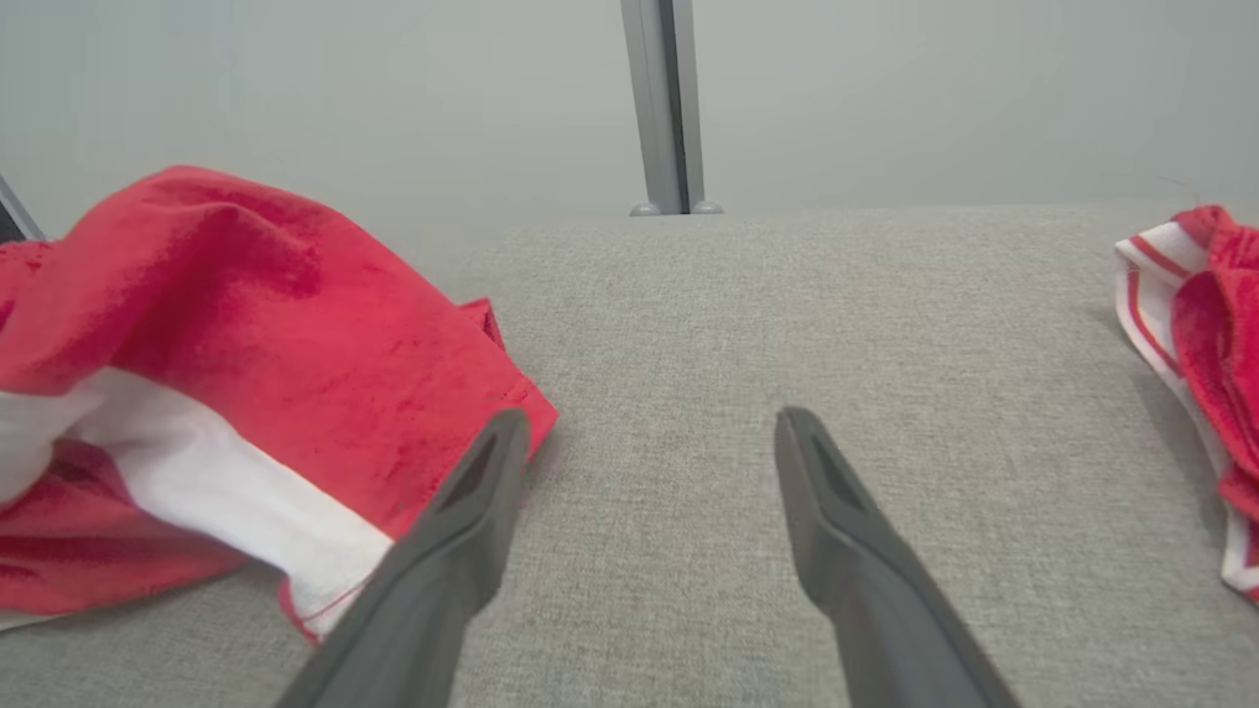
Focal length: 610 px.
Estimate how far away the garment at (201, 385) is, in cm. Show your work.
Real size ~ 12.0 cm
Edge pixels: (197, 581), (207, 171)
Size in the image = sqrt((207 - 197)**2 + (581 - 171)**2) = 410 px
Depth = focal length * real size / size in the image = 610 * 12.0 / 410 = 17.9 cm
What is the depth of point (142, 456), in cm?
16.2
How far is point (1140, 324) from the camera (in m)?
0.208
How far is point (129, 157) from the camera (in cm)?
80.7
